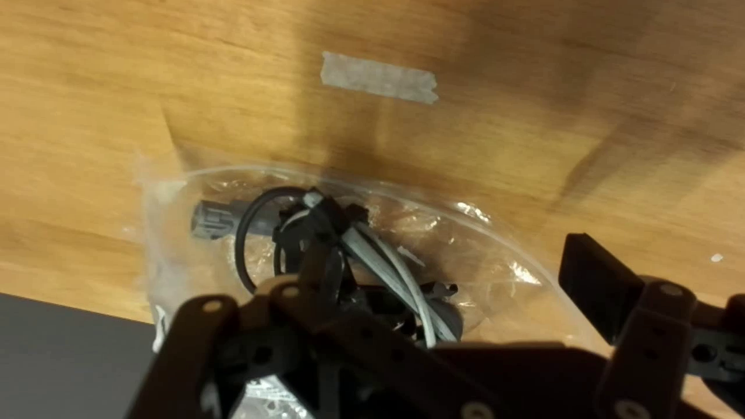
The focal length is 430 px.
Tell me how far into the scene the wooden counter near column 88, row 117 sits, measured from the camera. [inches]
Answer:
approx. 7.2 inches
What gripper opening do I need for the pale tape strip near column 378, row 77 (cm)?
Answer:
approx. 1.2 centimetres
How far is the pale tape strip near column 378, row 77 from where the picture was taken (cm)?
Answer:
approx. 14.5 centimetres
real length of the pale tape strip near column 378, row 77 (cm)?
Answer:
approx. 3.9 centimetres
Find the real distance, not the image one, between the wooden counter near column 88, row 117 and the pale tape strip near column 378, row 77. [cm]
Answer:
approx. 13.0 centimetres
